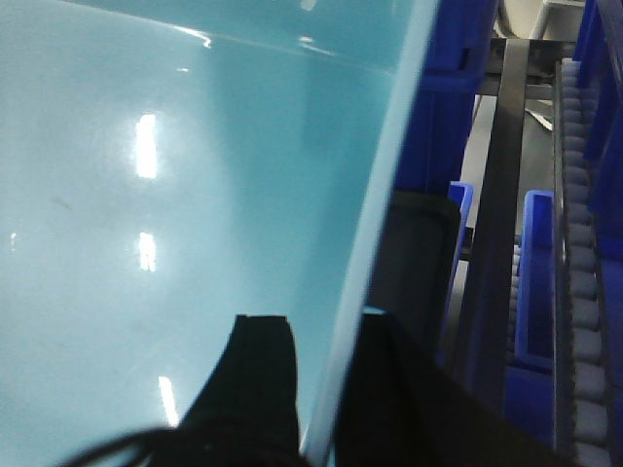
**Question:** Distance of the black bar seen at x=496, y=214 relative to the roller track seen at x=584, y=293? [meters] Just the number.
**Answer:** 0.110

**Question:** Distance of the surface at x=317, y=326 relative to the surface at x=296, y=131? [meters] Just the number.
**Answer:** 0.079

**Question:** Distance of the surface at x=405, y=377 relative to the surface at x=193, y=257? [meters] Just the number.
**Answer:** 0.119

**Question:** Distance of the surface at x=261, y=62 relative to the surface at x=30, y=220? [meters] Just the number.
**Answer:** 0.115

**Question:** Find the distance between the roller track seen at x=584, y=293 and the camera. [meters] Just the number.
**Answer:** 0.457

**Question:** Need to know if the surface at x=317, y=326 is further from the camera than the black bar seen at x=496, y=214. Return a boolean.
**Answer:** False

